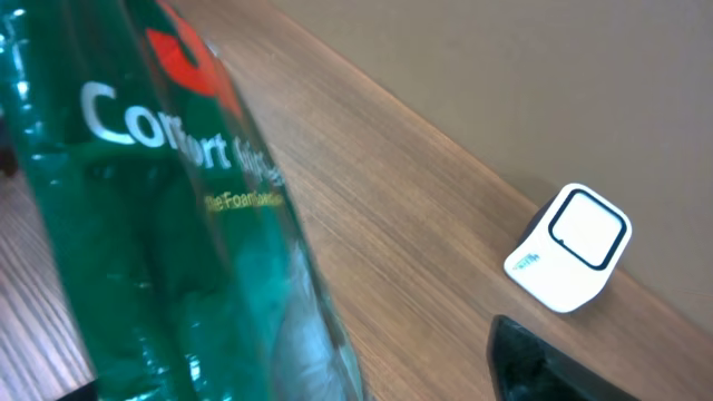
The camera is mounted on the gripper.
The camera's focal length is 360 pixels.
How much distance separates the camera from the point at <510, 332>? Give it in millimeters. Just the number.
83
what is distance between the point at <449, 76> and the point at <694, 39>
Give it in millimeters. Just the number.
259
I'm checking: the point at <550, 143> further than 210 millimeters from the camera? Return a boolean.
True
Of the point at <694, 39> and the point at <449, 76>, which has the smaller depth?
point at <694, 39>
Relative to the point at <358, 312>, how far back does the point at <279, 106> sit? Give it in millimeters. Just the number.
151
How far off is the point at <279, 106> from the point at <550, 143>? Give it in millimeters. Just the number.
367
Tell me the distance between the point at <423, 78> and the point at <358, 312>. Give it in millimeters. Just the number.
371
